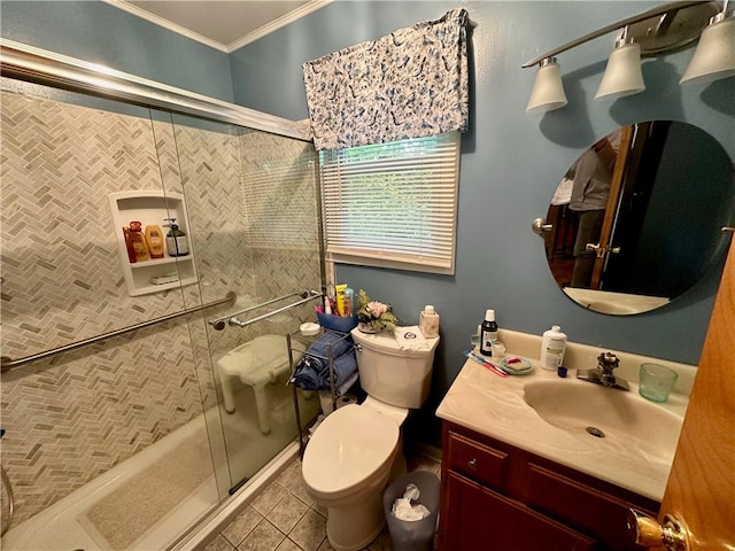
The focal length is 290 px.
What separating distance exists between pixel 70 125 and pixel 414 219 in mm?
1721

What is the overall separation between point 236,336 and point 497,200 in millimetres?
1479

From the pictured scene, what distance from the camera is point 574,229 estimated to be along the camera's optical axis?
1118 mm

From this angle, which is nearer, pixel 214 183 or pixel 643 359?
pixel 643 359

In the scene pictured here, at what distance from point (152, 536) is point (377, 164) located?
6.79 ft

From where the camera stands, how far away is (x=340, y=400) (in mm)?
1668

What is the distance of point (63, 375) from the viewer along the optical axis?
4.66ft

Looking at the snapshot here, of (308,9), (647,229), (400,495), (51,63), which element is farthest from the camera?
(308,9)

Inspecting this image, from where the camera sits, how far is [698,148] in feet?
2.96

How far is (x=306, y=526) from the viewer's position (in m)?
1.35

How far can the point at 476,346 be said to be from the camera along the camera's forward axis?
51.3 inches

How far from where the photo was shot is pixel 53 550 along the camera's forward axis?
48.5 inches

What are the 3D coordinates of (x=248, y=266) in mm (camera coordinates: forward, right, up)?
(1734, -723, 52)

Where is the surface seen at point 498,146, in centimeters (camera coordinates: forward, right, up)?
(121, 56, 55)

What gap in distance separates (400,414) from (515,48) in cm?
165

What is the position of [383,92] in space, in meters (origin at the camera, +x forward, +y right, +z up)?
(1.34, 0.07, 0.86)

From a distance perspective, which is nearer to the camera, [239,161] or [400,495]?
[400,495]

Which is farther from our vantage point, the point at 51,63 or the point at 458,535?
the point at 458,535

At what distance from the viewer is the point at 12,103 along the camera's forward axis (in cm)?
121

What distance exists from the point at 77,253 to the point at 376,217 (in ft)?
4.98

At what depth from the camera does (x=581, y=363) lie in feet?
3.80

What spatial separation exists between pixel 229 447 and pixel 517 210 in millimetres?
1859

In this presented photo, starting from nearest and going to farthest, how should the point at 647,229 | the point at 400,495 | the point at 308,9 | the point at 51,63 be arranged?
1. the point at 51,63
2. the point at 647,229
3. the point at 400,495
4. the point at 308,9
